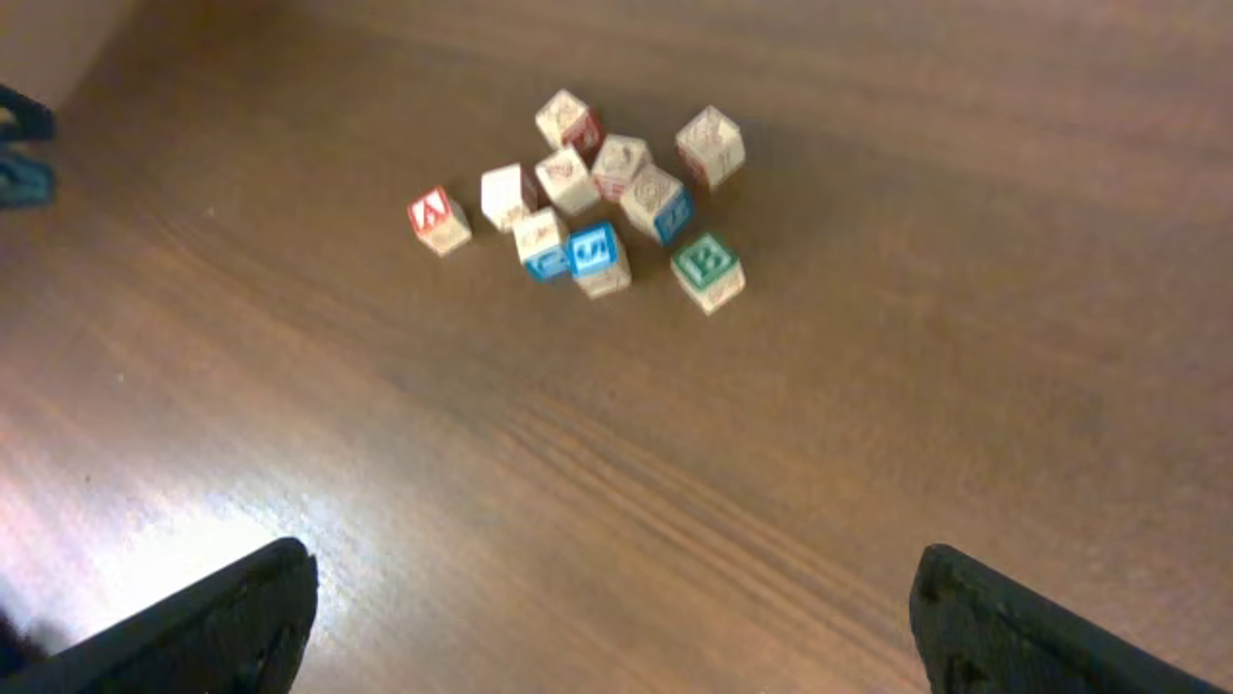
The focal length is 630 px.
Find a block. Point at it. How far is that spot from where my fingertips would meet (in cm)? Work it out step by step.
Where the fingertips would meet: pixel (609, 574), depth ≈ 9.5 cm
Block: pixel (708, 270), depth ≈ 36.2 cm
Forward = object depth - fingertip depth = 36.2 - 9.5 = 26.7 cm
Right of the fingertips ≈ 5.6 cm
Down from the fingertips ≈ -7.8 cm
Total distance = √(forward² + right² + down²) = √(26.7² + 5.6² + (-7.8)²) = 28.4 cm
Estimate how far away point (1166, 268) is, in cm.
31.4
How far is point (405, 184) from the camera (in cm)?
51.2
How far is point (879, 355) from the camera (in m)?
0.34
